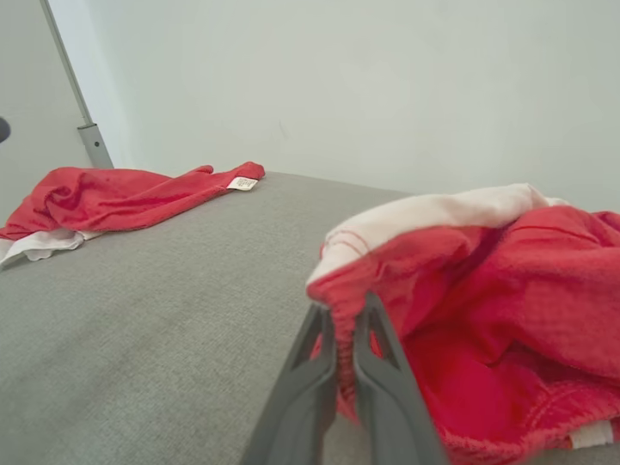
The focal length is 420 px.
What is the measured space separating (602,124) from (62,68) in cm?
111.6

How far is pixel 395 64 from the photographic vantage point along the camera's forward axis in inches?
24.81

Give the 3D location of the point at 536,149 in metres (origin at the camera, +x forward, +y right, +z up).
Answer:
(0.532, 0.292, 0.109)

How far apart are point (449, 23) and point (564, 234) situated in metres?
0.484

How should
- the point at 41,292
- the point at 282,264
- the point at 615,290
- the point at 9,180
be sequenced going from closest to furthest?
the point at 615,290, the point at 282,264, the point at 41,292, the point at 9,180

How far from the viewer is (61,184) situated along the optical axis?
514 millimetres

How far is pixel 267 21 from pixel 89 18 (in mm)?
573

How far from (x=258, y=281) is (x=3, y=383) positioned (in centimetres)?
18.7

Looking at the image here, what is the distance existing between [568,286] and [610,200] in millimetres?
438

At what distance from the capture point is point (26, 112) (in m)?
1.041

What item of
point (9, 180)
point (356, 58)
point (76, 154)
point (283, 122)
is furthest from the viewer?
point (76, 154)

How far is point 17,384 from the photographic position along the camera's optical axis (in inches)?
11.63

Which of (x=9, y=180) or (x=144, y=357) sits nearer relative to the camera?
(x=144, y=357)

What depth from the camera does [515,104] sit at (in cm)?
53.4

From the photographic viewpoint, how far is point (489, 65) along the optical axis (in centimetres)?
54.1

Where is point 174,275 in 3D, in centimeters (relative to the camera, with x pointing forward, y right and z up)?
(37.2, -11.3, -3.7)

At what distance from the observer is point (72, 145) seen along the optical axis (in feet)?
3.708

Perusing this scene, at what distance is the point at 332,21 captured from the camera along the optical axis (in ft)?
2.218

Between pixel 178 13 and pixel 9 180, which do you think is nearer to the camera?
pixel 178 13

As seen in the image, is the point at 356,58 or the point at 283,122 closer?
the point at 356,58

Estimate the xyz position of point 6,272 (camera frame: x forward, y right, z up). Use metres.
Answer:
(0.466, -0.310, -0.043)

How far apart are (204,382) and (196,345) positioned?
0.037 m

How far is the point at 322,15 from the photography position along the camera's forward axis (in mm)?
684
